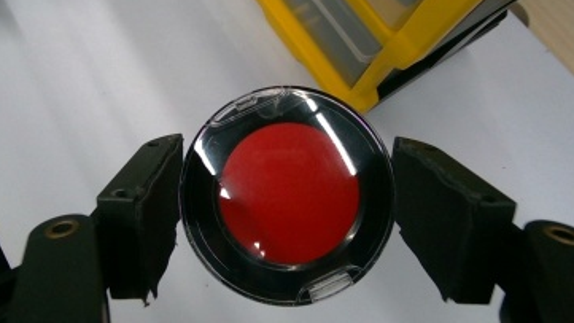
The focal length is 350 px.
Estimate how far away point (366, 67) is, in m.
0.245
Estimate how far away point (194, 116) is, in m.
0.307
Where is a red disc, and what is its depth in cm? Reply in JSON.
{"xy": [288, 198], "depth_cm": 8.2}
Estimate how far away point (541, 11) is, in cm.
36.4
